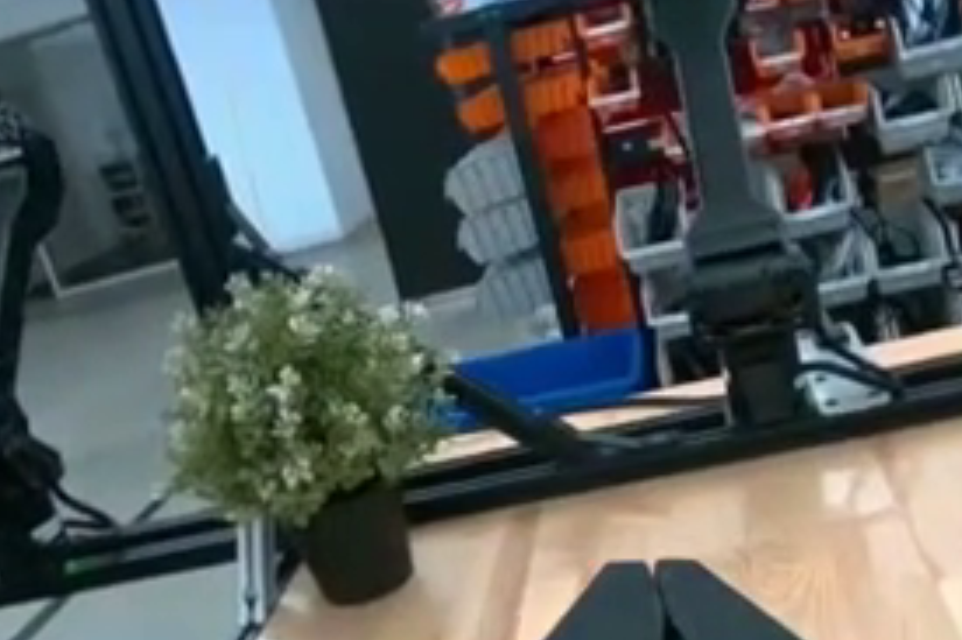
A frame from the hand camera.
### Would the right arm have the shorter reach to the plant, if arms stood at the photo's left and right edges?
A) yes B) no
B)

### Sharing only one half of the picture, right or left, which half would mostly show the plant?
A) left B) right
A)

